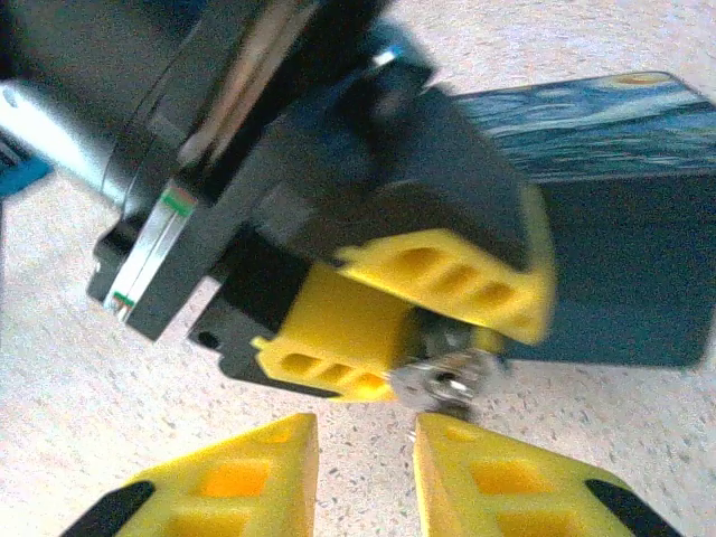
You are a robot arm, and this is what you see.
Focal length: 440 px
Along the viewing direction, how far away is the spot at column 425, row 457? Roughly is fine. -> around 0.08 meters
From the camera, how far is the spot at column 216, row 167? Roughly is fine. -> around 0.08 meters
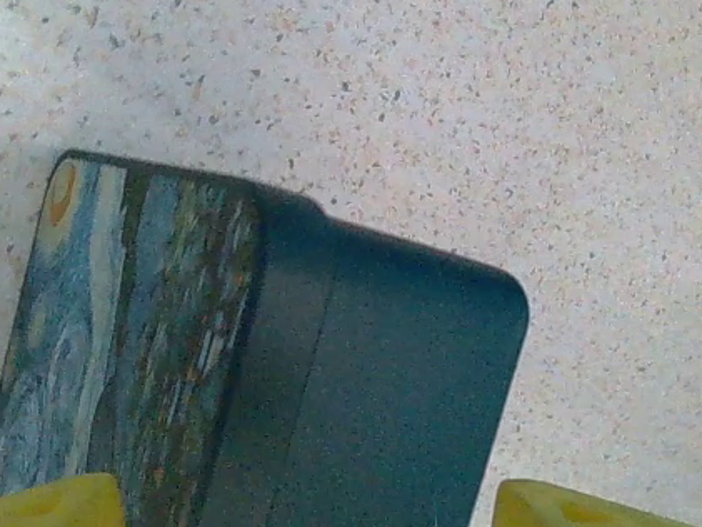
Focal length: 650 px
Along the viewing direction, how far away is the spot at column 409, row 252? Roughly is fine. -> around 0.13 meters
From the camera, how far is the spot at column 391, row 172? Roughly is fine. -> around 0.28 meters
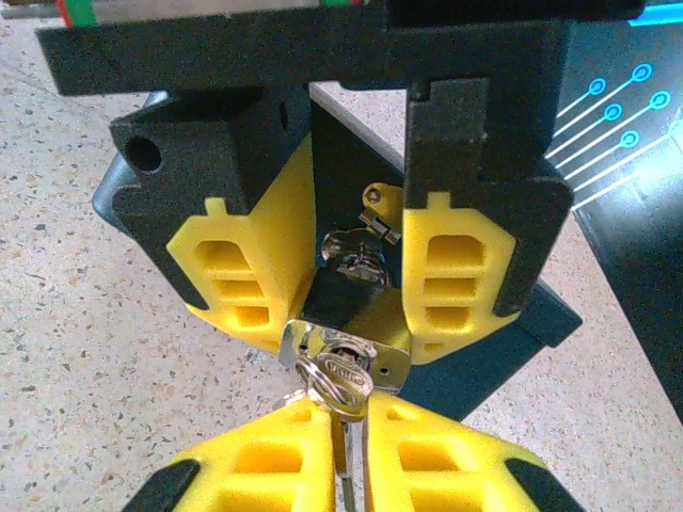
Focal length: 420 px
Along the viewing direction, how far away is the spot at column 560, row 440? Roughly is fine. -> around 0.31 meters
From the camera, how far is the spot at column 201, row 241? Roughly is fine. -> around 0.08 meters
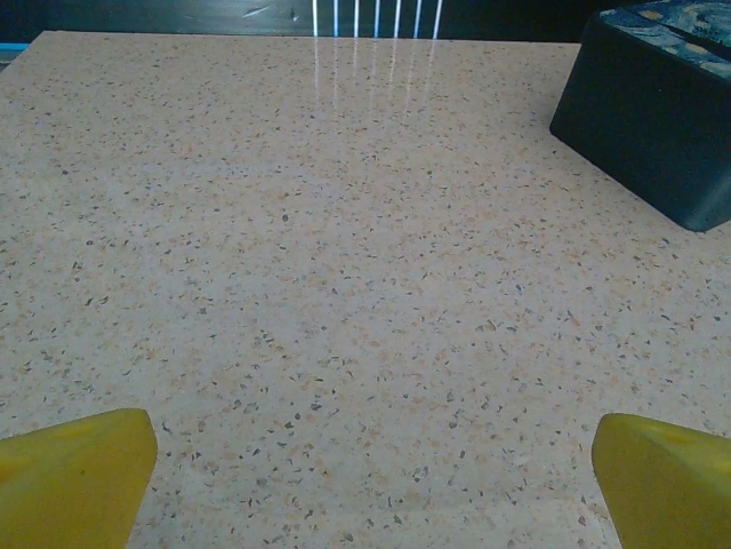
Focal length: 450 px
Along the viewing direction, how far away is the spot at column 247, row 386? Roughly is fine. -> around 0.18 meters
From the camera, how far is the spot at column 540, row 283? Roughly is fine. -> around 0.22 meters
